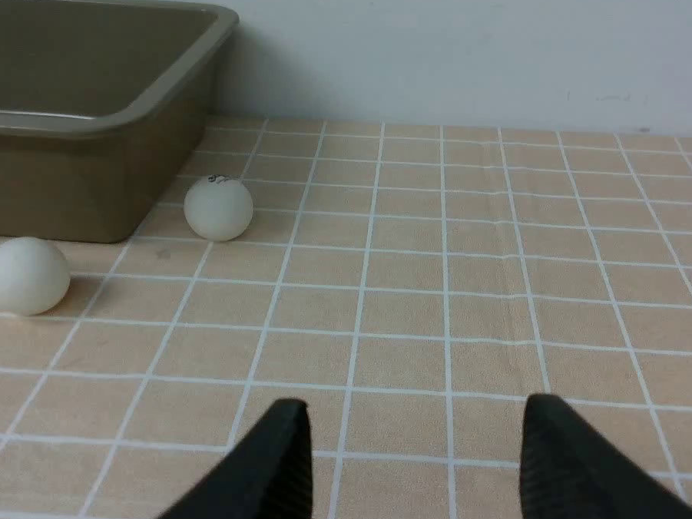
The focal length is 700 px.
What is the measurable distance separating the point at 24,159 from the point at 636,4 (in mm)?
431

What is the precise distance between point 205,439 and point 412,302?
0.449 feet

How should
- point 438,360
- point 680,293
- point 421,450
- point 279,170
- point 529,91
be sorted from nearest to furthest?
1. point 421,450
2. point 438,360
3. point 680,293
4. point 279,170
5. point 529,91

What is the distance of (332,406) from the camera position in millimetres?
325

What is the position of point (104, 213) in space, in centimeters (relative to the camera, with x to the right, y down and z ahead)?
(-13.8, -2.7, 41.1)

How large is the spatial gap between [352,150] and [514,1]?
6.50 inches

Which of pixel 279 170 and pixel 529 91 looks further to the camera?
pixel 529 91

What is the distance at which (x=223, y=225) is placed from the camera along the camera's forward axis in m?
0.418

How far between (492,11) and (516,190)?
0.144m

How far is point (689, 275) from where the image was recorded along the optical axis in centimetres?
41.1

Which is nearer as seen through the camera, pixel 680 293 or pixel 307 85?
pixel 680 293

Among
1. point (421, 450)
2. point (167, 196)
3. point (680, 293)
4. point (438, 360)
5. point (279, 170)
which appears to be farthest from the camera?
point (279, 170)

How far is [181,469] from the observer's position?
29.7 cm

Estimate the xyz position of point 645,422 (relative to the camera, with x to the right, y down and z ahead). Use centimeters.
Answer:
(13.9, 7.6, 31.6)

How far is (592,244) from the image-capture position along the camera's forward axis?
17.22 inches

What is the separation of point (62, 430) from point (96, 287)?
10.4cm

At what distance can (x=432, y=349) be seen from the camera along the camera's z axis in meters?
0.356

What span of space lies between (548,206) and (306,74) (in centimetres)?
22.7

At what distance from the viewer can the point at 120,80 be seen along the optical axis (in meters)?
0.558

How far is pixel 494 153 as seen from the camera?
0.540 metres

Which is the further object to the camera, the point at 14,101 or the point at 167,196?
the point at 14,101

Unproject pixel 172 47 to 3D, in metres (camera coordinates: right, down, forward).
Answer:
(-0.131, -0.160, 0.541)

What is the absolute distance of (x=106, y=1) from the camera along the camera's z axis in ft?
1.758
